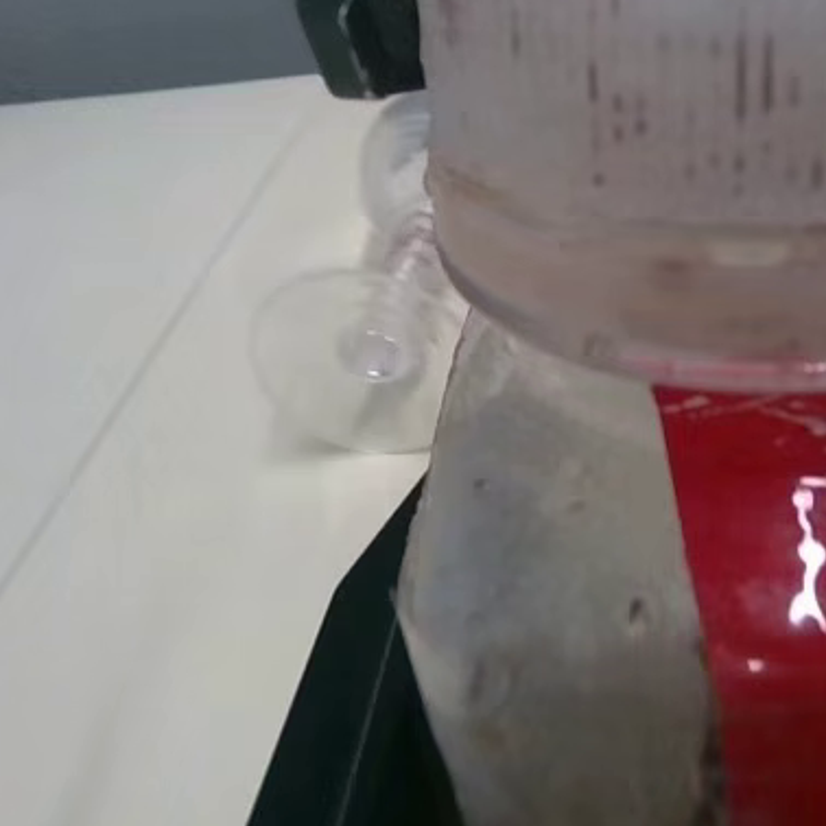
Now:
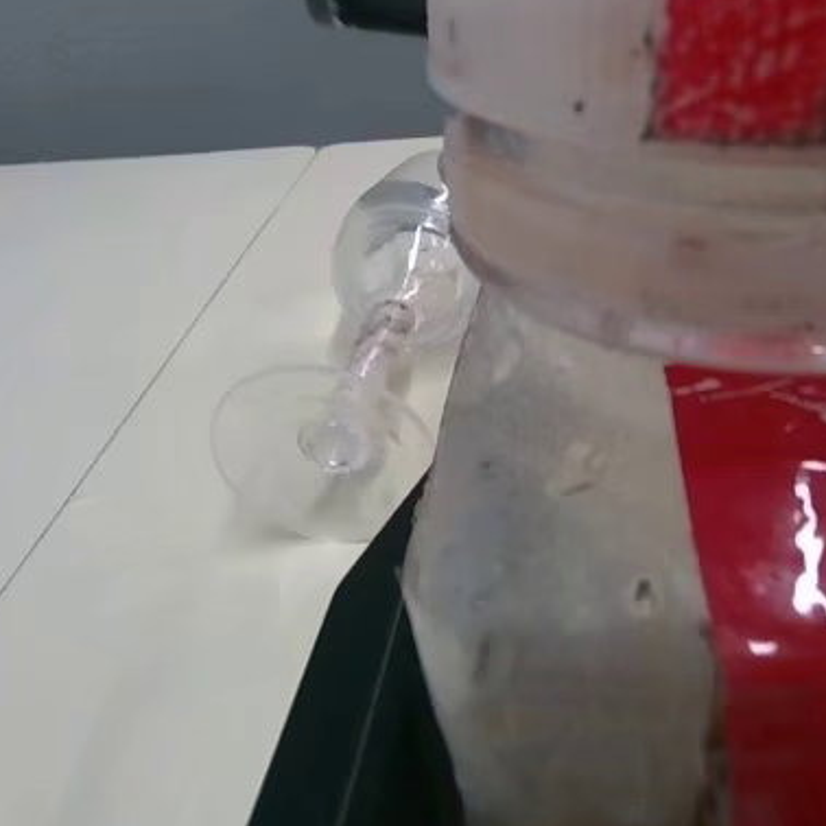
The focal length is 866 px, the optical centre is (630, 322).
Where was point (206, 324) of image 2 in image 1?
[234, 244]
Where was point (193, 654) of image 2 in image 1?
[244, 564]
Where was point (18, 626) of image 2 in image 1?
[68, 541]
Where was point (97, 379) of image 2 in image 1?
[127, 301]
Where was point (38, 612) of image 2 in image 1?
[86, 528]
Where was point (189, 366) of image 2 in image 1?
[219, 285]
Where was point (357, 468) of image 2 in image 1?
[398, 377]
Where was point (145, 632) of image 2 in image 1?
[195, 544]
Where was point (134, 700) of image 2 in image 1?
[189, 609]
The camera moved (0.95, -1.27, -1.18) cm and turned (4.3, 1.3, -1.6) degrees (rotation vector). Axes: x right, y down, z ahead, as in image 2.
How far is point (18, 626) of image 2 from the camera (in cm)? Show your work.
In image 1: (68, 541)
Lens distortion: too large to triangulate
Depth by eye ~ 25.5 cm
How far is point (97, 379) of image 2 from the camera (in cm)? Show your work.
In image 1: (127, 301)
Lens distortion: too large to triangulate
Depth by eye ~ 36.3 cm
